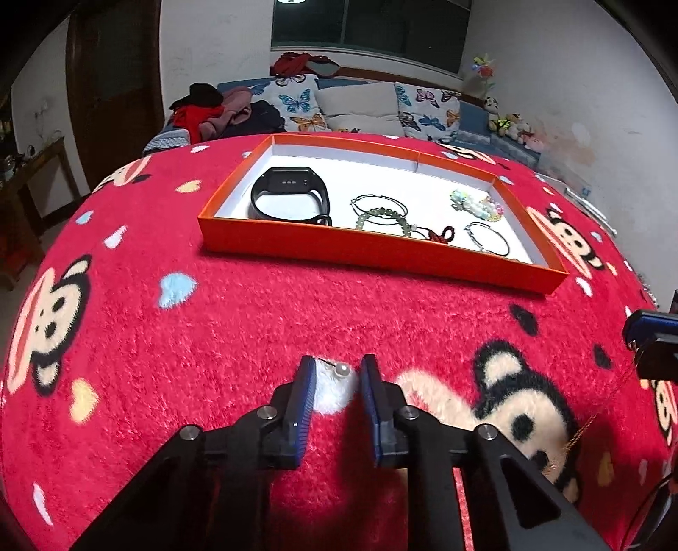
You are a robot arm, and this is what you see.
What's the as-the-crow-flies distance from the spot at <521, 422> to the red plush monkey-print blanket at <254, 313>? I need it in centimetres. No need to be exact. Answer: 20 cm
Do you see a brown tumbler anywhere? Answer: no
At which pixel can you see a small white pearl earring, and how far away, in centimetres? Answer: <342, 370>, 15 cm
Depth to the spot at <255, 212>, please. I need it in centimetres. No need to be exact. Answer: 23 cm
